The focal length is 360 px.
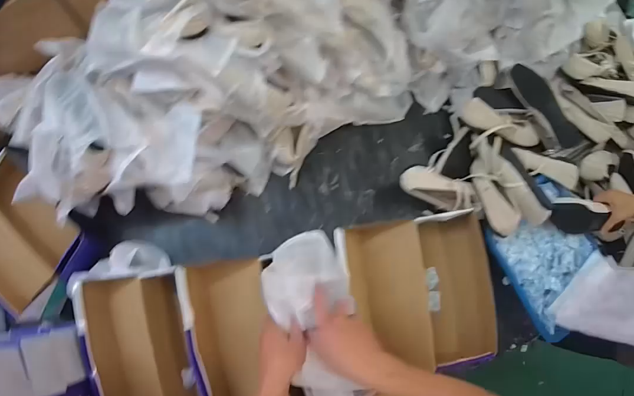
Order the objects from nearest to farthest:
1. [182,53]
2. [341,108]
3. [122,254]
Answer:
[182,53], [122,254], [341,108]

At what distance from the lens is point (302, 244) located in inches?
22.81

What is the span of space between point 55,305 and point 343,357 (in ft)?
2.210

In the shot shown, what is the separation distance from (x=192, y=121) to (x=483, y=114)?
0.567m

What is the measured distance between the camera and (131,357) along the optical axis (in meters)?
0.653

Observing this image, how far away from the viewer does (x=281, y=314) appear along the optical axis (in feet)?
1.831

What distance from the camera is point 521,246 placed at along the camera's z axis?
66.7cm

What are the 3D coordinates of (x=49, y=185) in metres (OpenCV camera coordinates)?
(-0.512, -0.013, 0.552)

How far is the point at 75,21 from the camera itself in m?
0.602

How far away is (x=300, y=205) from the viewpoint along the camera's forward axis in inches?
30.05

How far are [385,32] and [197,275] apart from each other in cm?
62.8

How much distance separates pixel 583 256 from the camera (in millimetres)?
659

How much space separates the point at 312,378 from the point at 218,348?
0.222 meters

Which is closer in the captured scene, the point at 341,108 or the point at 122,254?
the point at 122,254

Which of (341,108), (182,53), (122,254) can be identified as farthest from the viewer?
(341,108)

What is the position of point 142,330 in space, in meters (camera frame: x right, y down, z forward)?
(-0.354, 0.276, 0.643)

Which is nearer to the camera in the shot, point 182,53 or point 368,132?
point 182,53

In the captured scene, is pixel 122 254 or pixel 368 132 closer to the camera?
pixel 122 254

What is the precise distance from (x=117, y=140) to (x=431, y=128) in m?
0.672

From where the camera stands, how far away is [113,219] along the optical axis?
0.770 metres

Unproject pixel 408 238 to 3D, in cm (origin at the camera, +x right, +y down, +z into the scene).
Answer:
(17.0, 7.8, 65.7)

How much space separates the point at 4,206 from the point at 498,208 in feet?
3.712

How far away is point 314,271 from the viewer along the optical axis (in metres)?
0.586
